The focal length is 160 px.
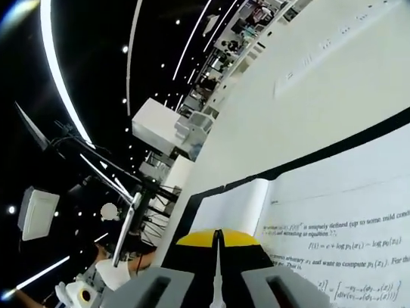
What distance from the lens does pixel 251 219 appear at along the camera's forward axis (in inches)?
4.32

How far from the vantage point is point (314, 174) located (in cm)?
7.6

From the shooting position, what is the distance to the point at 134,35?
2110 mm

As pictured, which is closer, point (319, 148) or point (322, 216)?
point (322, 216)

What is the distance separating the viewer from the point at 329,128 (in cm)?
9.3

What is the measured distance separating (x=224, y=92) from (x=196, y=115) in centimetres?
91.9

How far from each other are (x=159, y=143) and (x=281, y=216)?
4.648 m

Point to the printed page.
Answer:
(360,226)

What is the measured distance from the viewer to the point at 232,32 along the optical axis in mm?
4181

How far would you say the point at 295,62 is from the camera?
0.212m

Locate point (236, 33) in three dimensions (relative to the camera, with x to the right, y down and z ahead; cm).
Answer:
(95.6, -401.9, 413.8)

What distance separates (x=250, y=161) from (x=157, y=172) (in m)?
4.958

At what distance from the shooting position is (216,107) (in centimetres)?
286.6

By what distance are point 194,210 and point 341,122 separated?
27.6 centimetres

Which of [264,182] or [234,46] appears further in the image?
[234,46]

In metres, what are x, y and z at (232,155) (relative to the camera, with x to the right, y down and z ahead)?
(0.046, 0.002, 0.266)

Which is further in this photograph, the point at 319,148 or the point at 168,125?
the point at 168,125

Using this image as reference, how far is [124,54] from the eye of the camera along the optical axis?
2.504 metres
